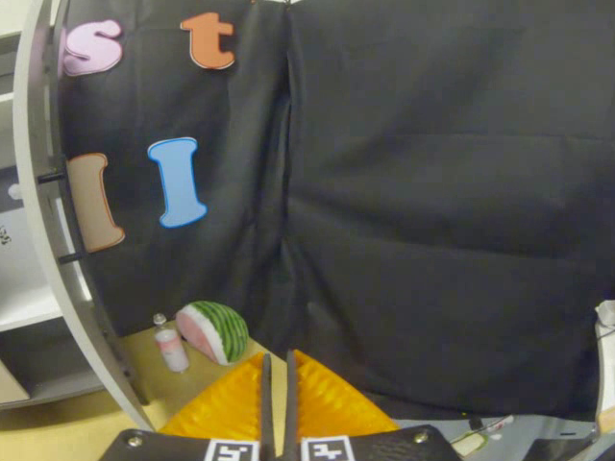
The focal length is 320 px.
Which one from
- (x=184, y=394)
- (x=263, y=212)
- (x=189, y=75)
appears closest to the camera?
(x=184, y=394)

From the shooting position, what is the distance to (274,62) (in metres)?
0.878

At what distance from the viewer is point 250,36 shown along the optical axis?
0.821 m

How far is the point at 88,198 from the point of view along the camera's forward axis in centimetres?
61.1

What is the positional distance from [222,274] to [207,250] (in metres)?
0.116

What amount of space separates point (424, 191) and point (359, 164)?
0.664ft

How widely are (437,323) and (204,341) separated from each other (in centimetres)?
64.9

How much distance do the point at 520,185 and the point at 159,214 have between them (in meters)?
0.926

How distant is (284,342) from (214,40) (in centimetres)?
126.3

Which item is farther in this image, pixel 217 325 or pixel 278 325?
pixel 278 325

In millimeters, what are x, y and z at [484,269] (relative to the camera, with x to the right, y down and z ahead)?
(466, 114, 704)

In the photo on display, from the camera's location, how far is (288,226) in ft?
3.367

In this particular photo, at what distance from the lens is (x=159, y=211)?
76.9cm

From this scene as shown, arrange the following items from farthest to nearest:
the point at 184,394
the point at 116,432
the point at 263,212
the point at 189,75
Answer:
the point at 263,212
the point at 189,75
the point at 184,394
the point at 116,432

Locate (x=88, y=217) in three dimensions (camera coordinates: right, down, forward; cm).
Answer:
(-53.4, -3.6, 61.7)

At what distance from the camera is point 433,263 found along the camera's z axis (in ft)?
2.558

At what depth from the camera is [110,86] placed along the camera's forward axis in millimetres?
601

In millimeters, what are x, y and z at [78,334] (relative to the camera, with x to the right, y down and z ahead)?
(-212, 114, 215)

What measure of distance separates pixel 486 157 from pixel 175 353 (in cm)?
89.2

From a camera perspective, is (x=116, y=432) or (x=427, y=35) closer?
(x=116, y=432)

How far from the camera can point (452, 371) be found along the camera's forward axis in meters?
0.859

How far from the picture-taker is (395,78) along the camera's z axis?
0.702 metres

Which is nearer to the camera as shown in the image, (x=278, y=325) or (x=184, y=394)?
(x=184, y=394)
